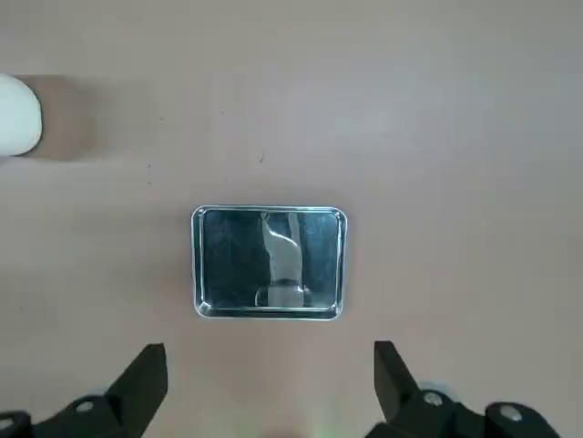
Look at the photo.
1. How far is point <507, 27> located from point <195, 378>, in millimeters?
Roughly 814 mm.
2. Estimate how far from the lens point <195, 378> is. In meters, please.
Roughly 0.671 m.
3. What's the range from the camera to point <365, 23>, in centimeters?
Roughly 55.8 cm.
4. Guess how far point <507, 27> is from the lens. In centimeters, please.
Roughly 55.8 cm.
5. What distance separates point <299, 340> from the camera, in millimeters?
Roughly 657 mm.
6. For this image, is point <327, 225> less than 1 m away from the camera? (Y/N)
Y.
